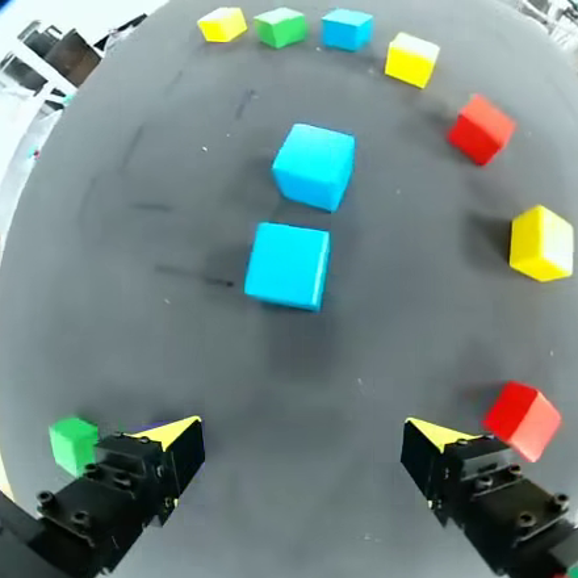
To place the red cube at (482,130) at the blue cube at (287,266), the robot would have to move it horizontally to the left in the image.
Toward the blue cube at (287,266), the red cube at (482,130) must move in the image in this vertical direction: down.
